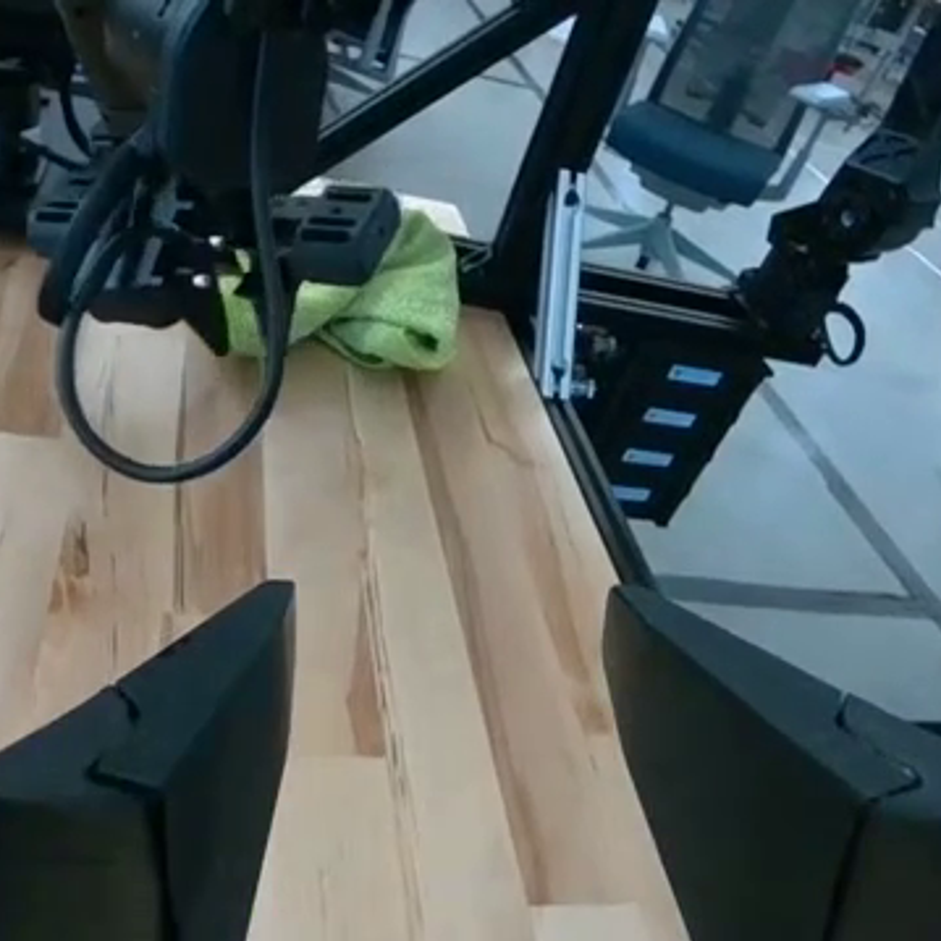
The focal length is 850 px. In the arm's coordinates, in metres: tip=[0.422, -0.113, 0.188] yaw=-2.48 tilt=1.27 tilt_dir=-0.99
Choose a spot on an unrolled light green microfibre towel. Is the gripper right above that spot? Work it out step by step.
Unrolled light green microfibre towel: at (386, 323)
Going straight down, the gripper lands: below the image
Gap right in the image ≈ 0.023 m
Gap up in the image ≈ 0.367 m
Image right, in the arm's axes = (cos(yaw), sin(yaw)) = (cos(-2.48), sin(-2.48)) = (-0.789, -0.614)
Image up, in the arm's axes = (-sin(yaw), cos(yaw)) = (0.614, -0.789)
Move = gap right × image right + gap up × image up = 0.023 × (-0.789, -0.614) + 0.367 × (0.614, -0.789) = (0.207, -0.304) m
New position = tip + move = (0.422, -0.113) + (0.207, -0.304) = (0.629, -0.417) m
Length of the move = √(0.207² + (-0.304)²) = 0.368 m
Lined up (within 0.02 m)? 0.368 ≥ 0.02, so no
